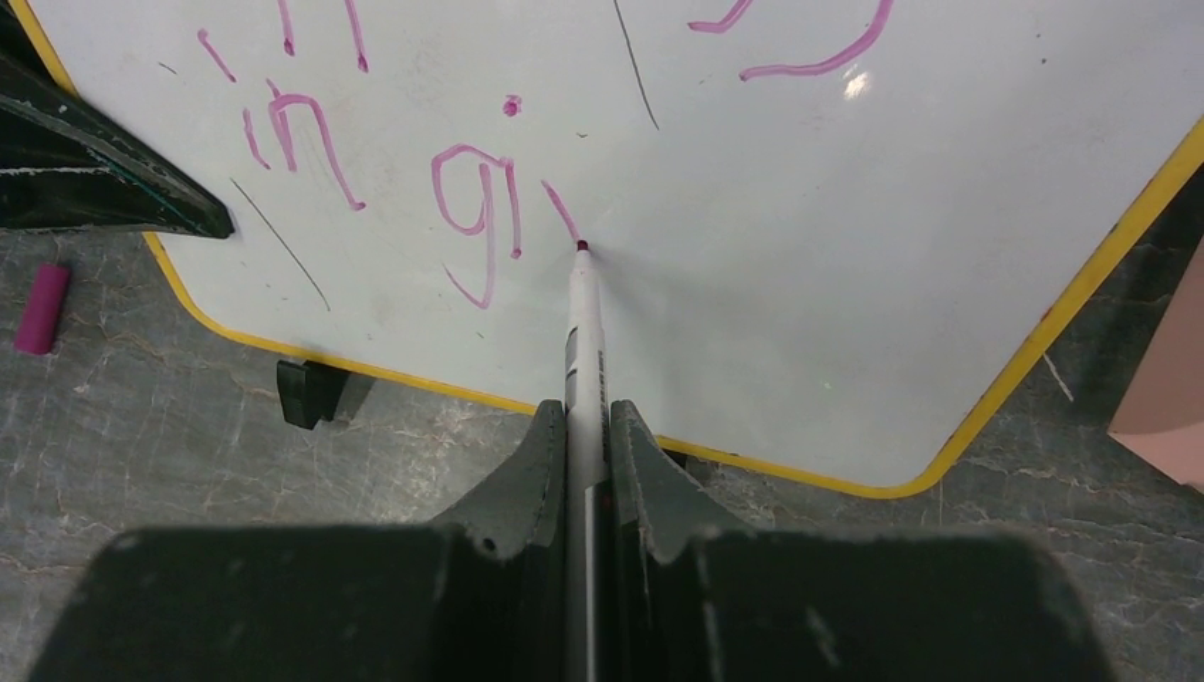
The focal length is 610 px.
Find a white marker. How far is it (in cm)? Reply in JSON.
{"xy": [585, 341], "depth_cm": 15.1}
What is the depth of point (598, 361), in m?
0.147
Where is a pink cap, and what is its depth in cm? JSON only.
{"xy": [43, 307], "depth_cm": 28.1}
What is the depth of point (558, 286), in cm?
20.1
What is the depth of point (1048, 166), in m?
0.141
